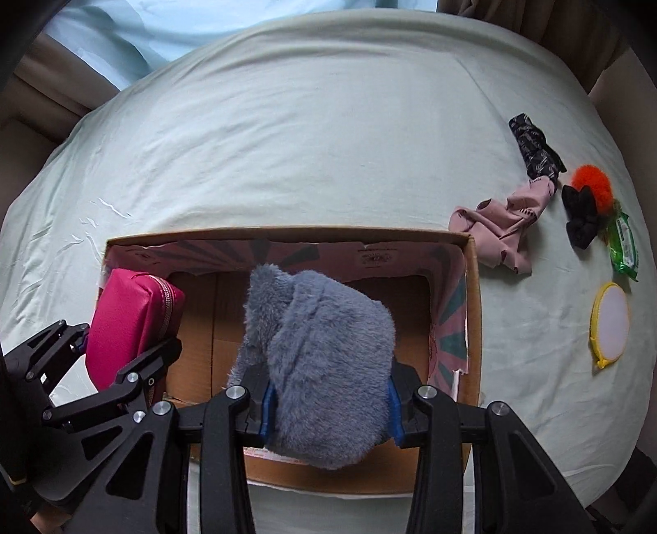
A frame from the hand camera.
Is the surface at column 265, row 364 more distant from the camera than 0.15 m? Nope.
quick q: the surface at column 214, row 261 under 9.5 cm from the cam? Nope.
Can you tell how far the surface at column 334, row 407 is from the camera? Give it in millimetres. Roughly 81 mm.
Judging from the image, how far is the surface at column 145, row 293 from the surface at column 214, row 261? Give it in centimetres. My estimate is 8 cm.
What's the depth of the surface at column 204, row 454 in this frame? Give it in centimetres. I'd estimate 5 cm.
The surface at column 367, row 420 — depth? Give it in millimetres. It's 80 mm away.
